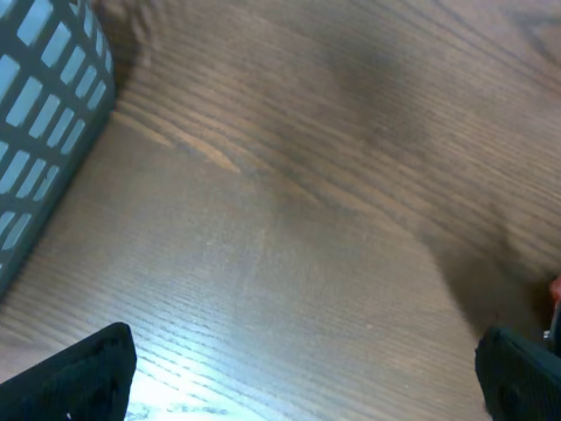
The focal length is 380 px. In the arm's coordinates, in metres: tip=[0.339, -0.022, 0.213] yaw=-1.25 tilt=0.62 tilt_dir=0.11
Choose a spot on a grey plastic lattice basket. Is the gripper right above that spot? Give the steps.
Grey plastic lattice basket: pixel (21, 62)
Going straight down, the gripper lands at: (261, 292)
Offset right in the picture ≈ -0.129 m
Offset up in the picture ≈ 0.121 m
Picture right, in the arm's axes = (cos(yaw), sin(yaw)) = (cos(-1.25), sin(-1.25)) = (0.315, -0.949)
Picture up, in the arm's axes = (-sin(yaw), cos(yaw)) = (0.949, 0.315)
Move = offset right * picture right + offset up * picture up = -0.129 * (0.315, -0.949) + 0.121 * (0.949, 0.315) = (0.074, 0.161) m
Goal = tip + move = (0.339, -0.022) + (0.074, 0.161) = (0.413, 0.139) m
Distance to move = sqrt(0.074^2 + 0.161^2) = 0.177 m
Lined up (within 0.02 m)? 0.177 >= 0.02, so no
